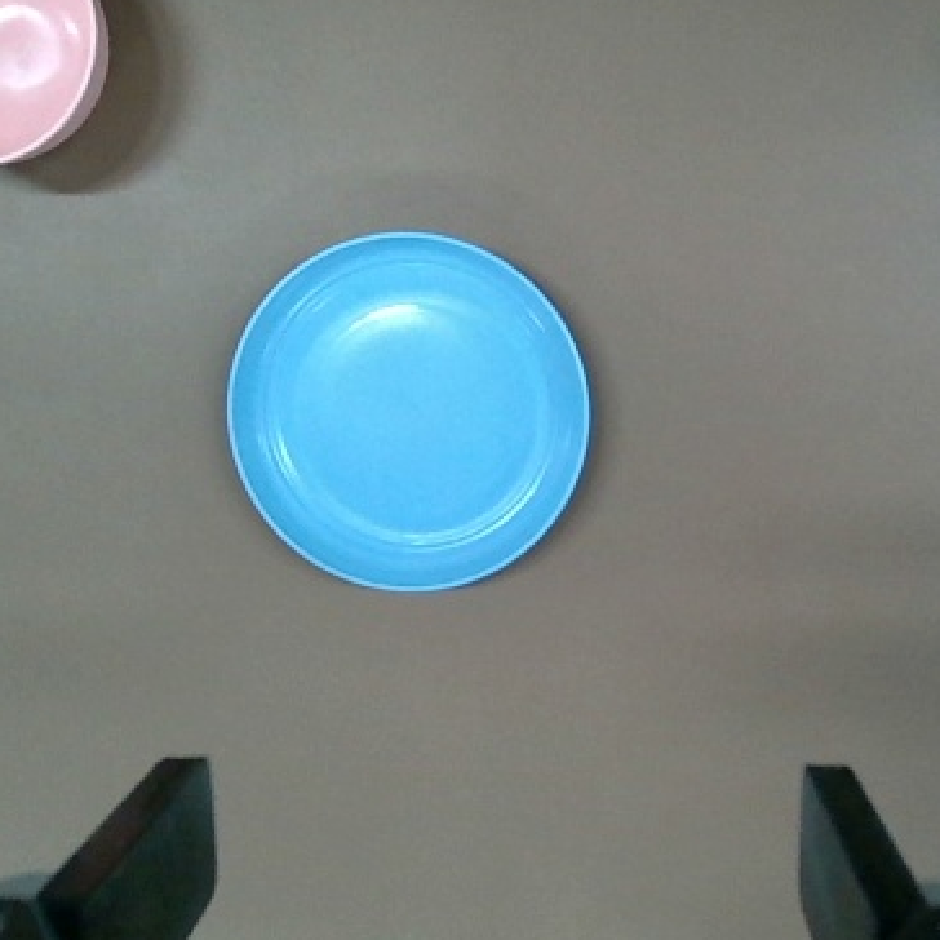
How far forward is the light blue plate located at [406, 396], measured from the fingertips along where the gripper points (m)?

In the gripper's forward direction, the gap from the tips to the light blue plate located at [406, 396] measures 0.408 metres.

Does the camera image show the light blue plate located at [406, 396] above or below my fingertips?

In the camera image, the light blue plate located at [406, 396] is above the fingertips.

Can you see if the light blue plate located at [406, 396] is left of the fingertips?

Yes.

